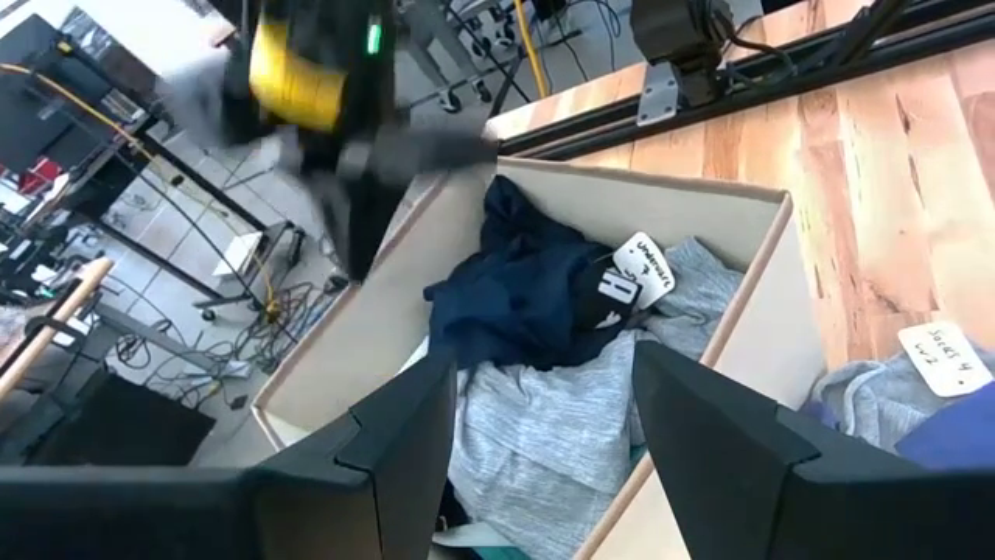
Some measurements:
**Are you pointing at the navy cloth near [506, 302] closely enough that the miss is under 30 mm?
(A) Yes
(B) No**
(B) No

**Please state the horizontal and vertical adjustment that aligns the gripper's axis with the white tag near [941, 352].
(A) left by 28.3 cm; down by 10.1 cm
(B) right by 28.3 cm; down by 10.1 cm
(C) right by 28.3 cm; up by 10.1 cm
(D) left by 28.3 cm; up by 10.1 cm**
(B) right by 28.3 cm; down by 10.1 cm

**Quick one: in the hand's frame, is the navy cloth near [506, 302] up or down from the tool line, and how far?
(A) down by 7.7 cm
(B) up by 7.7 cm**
(A) down by 7.7 cm

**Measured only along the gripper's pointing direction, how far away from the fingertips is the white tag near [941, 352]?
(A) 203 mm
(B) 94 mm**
(A) 203 mm

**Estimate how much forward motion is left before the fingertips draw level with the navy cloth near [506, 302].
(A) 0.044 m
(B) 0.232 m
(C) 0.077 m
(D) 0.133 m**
(B) 0.232 m

